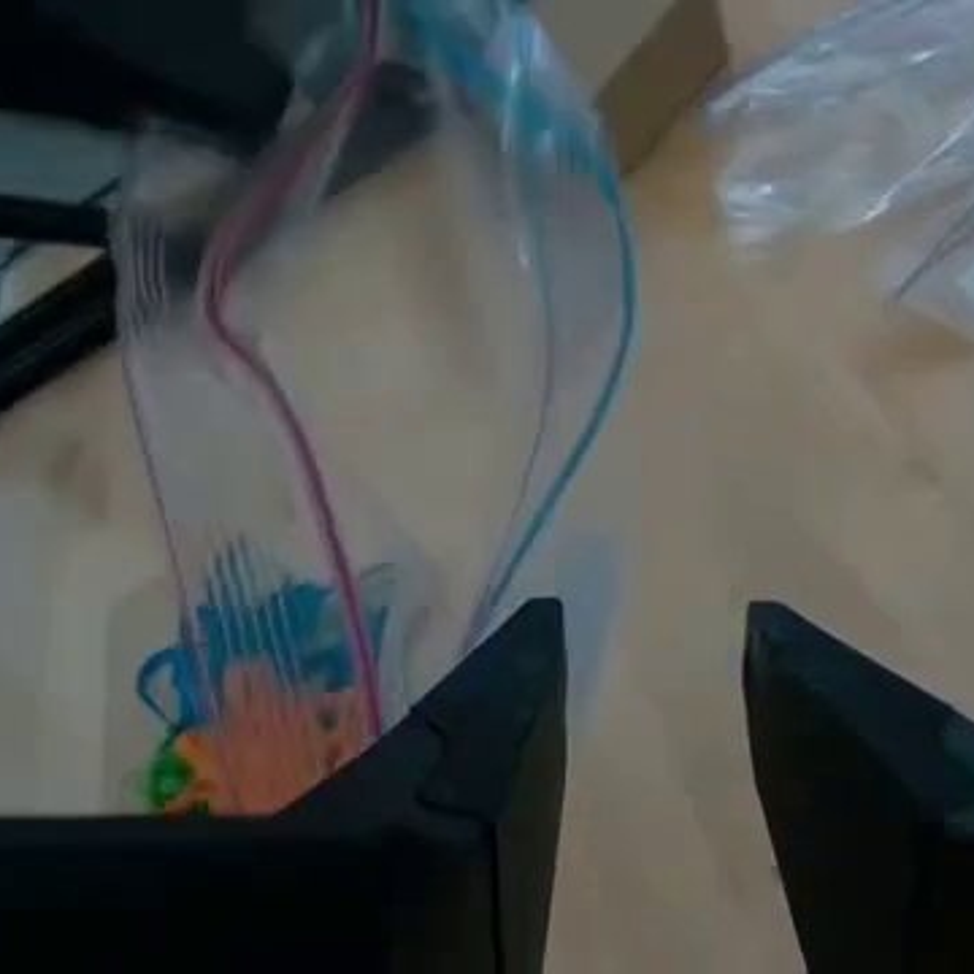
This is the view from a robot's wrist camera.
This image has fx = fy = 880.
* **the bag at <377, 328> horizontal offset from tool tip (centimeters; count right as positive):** -11
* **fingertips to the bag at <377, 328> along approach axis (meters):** 0.40
